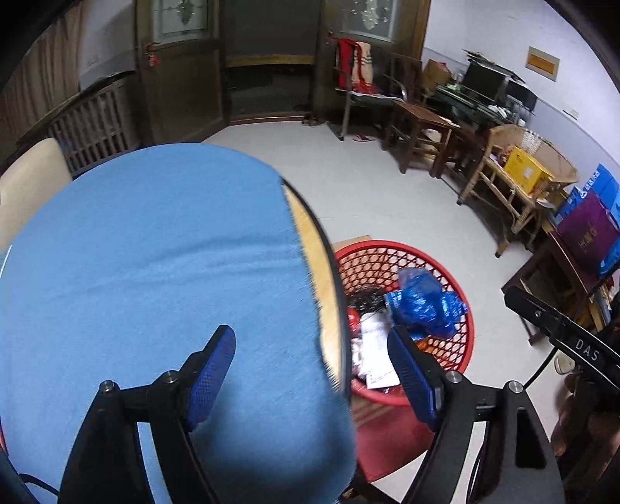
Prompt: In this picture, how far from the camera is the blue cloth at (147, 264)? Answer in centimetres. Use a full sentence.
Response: The camera sees the blue cloth at (147, 264) at a depth of 24.5 centimetres.

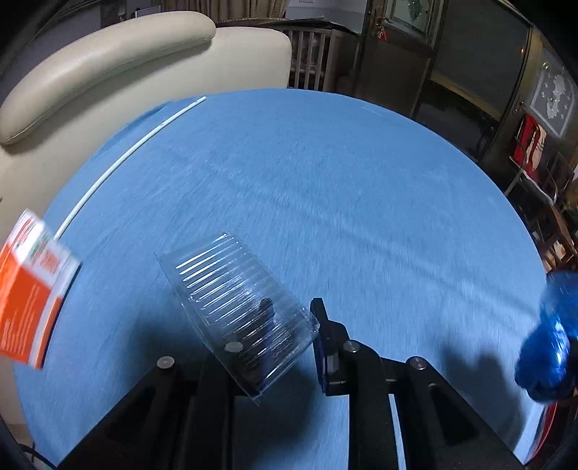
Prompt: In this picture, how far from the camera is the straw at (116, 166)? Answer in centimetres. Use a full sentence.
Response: The camera sees the straw at (116, 166) at a depth of 24.0 centimetres.

